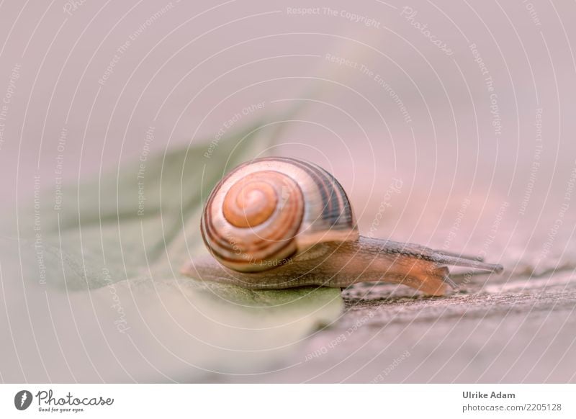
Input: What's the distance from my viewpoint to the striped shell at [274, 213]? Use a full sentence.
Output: The range from the camera to the striped shell at [274, 213] is 0.111 meters.
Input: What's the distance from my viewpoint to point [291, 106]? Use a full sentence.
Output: The range from the camera to point [291, 106] is 0.128 meters.
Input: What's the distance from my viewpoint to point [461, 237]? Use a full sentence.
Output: The range from the camera to point [461, 237] is 0.122 meters.
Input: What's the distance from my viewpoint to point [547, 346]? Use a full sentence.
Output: The range from the camera to point [547, 346] is 0.105 meters.
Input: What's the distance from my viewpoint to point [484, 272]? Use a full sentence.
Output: The range from the camera to point [484, 272] is 0.115 meters.
